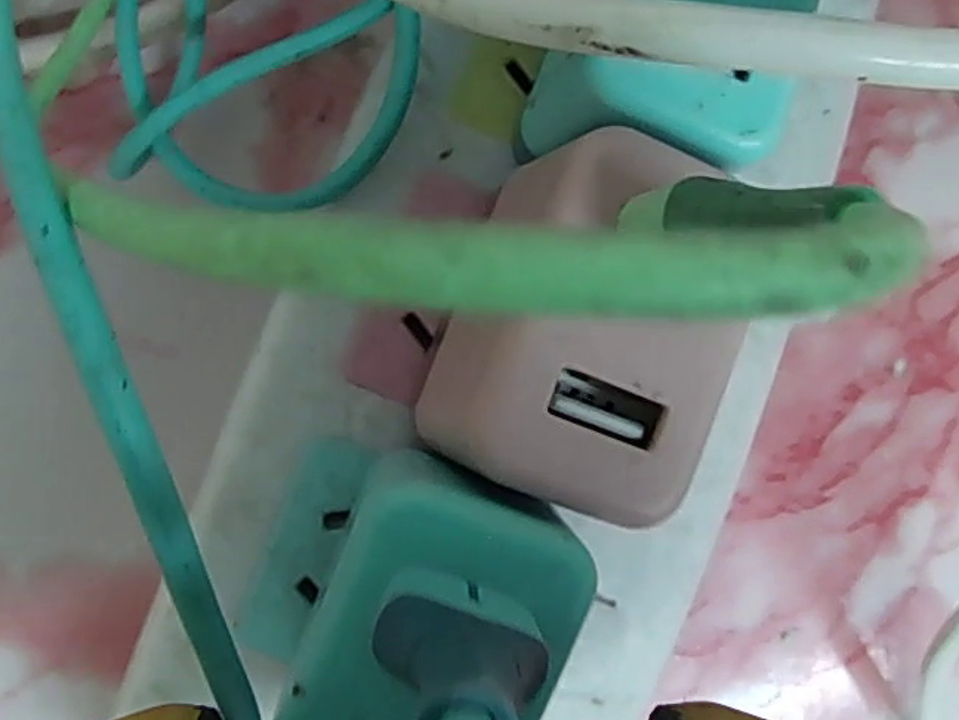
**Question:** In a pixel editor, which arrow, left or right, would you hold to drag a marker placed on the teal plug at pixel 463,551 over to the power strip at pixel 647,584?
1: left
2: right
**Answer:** 2: right

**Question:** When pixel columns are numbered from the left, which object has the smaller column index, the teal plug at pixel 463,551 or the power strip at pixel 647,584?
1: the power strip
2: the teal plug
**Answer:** 2: the teal plug

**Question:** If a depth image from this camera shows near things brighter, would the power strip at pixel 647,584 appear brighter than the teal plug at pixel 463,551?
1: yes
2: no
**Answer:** 2: no

